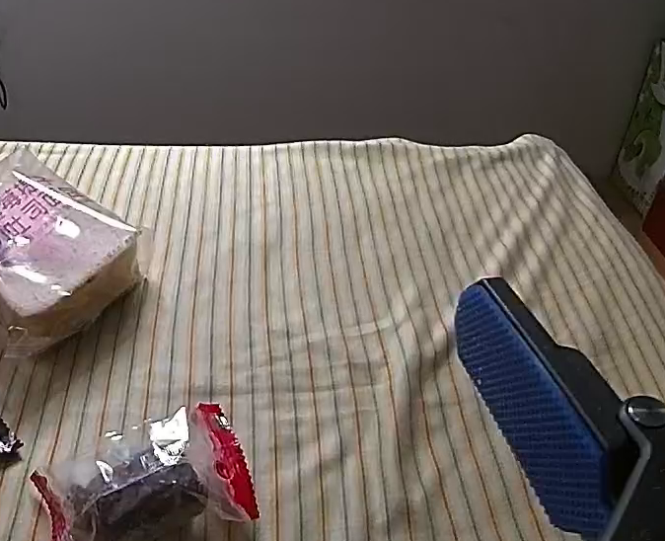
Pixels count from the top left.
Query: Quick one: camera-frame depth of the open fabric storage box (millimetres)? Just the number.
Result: Open fabric storage box not visible
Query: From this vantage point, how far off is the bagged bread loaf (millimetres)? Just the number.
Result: 270
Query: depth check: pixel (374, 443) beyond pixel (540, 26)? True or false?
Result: False
